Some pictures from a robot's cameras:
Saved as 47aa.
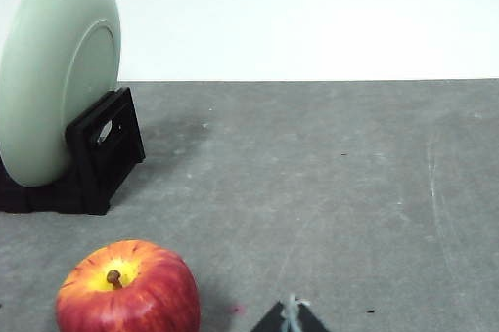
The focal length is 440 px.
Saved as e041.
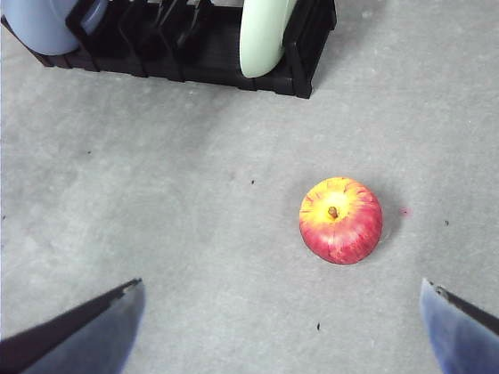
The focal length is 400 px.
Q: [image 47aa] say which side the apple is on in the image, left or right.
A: left
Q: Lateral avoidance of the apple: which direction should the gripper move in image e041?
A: left
